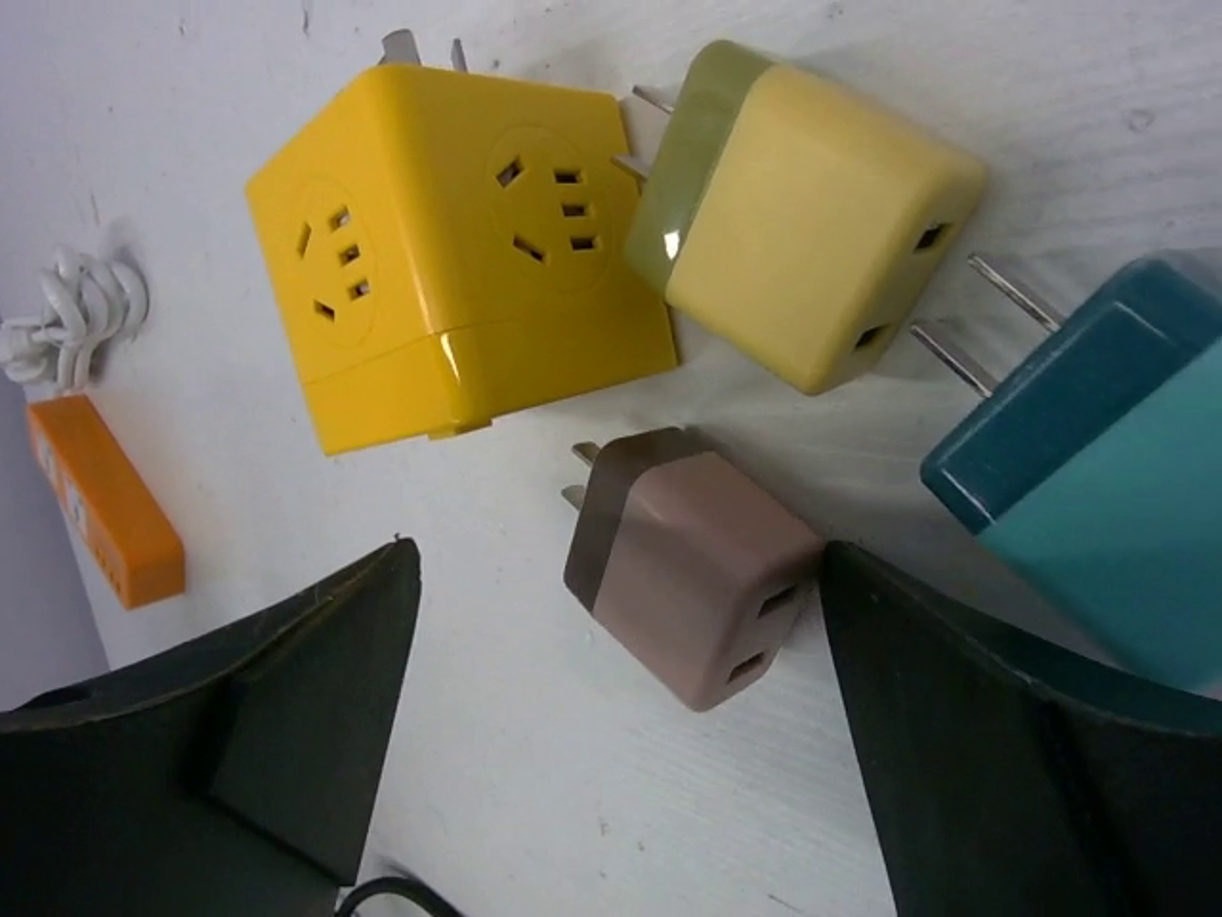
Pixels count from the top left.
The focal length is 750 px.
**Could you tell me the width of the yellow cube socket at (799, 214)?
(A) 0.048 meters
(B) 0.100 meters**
A

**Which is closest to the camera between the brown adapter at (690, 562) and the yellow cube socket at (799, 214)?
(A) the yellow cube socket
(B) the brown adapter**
A

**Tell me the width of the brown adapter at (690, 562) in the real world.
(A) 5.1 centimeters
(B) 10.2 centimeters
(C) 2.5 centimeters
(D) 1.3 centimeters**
A

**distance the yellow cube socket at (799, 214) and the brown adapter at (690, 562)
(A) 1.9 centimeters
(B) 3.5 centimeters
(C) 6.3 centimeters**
C

